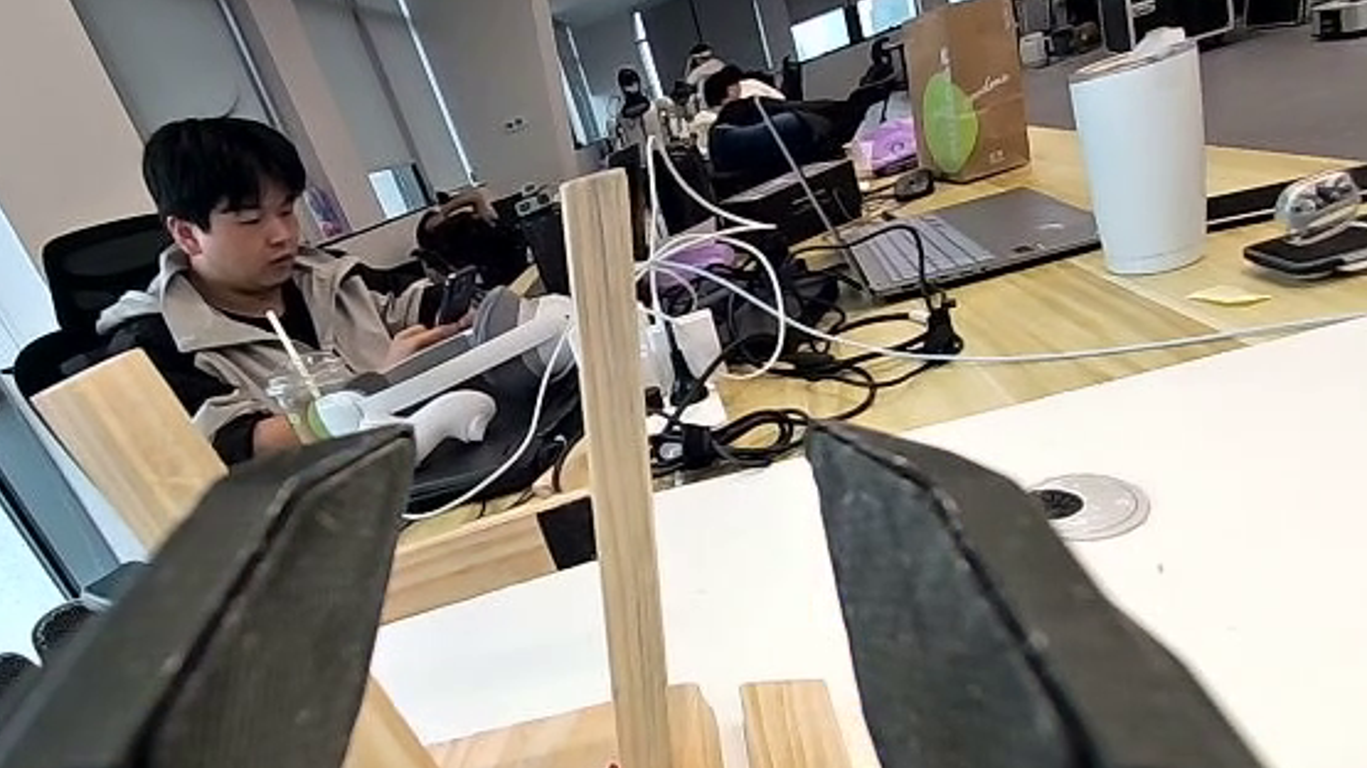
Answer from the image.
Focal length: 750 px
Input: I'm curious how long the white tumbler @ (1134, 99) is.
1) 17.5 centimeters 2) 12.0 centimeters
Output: 1
